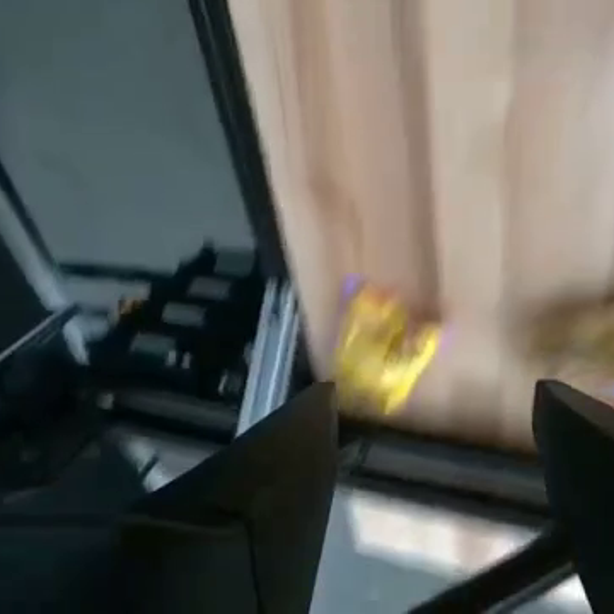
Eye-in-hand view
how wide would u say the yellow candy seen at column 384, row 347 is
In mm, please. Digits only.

61

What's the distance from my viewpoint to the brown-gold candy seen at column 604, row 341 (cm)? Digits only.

29.2

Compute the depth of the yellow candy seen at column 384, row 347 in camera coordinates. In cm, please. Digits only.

33.9

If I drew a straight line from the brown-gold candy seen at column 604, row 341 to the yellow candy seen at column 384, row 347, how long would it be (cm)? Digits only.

12.6

